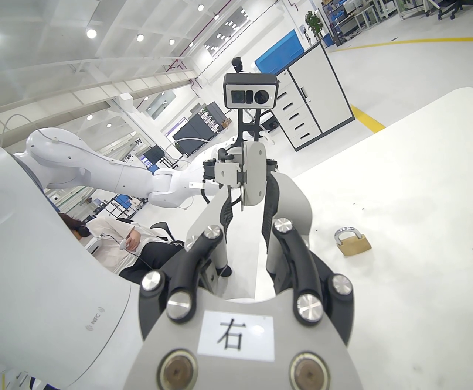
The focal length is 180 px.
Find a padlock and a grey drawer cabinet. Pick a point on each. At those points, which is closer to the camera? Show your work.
Padlock: at (353, 245), depth ≈ 27.9 cm
Grey drawer cabinet: at (314, 99), depth ≈ 202.0 cm
Comparison: 27.9 < 202.0
Closer: padlock
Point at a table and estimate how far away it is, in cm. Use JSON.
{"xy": [406, 166], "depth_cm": 33.2}
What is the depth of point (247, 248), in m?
1.702
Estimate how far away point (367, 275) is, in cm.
24.8
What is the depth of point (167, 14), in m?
4.327
